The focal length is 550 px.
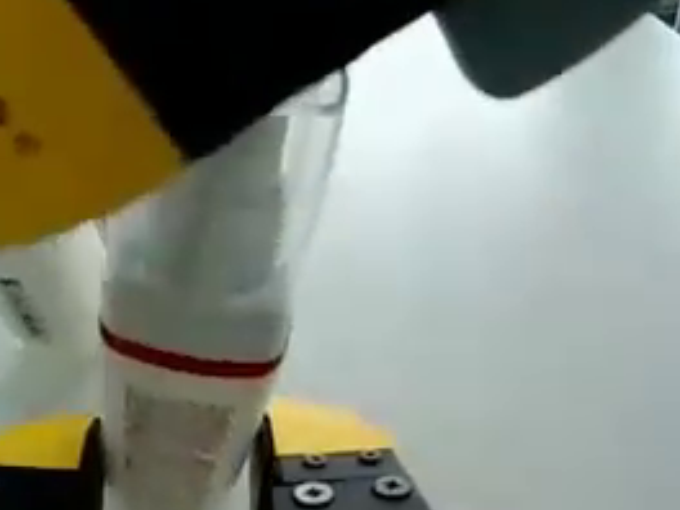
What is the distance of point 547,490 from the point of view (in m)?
0.129

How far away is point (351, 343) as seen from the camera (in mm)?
178

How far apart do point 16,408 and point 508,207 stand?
8.00 inches

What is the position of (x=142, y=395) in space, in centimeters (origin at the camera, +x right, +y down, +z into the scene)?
(-2.6, 2.0, 7.0)

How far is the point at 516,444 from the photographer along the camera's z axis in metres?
0.142

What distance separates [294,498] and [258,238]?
4.2 cm

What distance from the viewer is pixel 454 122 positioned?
0.935 ft

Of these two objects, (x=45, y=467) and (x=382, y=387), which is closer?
(x=45, y=467)

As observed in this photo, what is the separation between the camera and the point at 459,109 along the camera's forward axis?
0.968ft

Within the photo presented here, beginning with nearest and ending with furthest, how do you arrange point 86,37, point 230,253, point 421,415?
point 86,37
point 230,253
point 421,415

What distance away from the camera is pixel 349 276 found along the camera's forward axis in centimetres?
20.3

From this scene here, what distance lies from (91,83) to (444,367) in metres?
0.153

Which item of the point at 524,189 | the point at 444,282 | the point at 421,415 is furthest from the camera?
the point at 524,189

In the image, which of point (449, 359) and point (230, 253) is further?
point (449, 359)

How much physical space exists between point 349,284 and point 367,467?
0.115 meters

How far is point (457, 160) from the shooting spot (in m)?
0.255

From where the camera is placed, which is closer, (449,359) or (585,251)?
(449,359)

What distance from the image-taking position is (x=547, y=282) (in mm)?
188

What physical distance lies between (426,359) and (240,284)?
0.116 m

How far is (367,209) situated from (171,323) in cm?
17.4

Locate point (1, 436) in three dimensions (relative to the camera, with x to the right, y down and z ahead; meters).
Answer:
(-0.059, 0.037, 0.084)

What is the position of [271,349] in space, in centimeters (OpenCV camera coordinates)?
(-0.9, 1.2, 7.1)

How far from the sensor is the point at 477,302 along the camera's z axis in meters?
0.185
